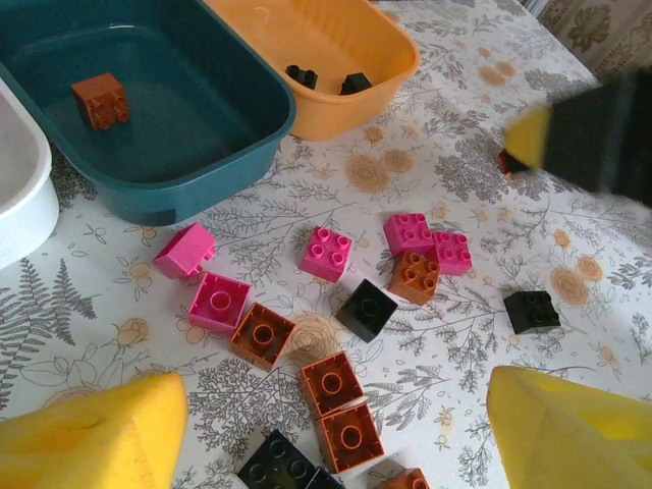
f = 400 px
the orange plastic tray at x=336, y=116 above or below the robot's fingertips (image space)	above
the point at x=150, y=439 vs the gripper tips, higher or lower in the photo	lower
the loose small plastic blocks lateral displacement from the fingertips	left by 0.005 m
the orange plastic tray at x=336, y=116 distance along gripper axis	0.293 m
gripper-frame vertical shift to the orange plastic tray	up by 0.021 m
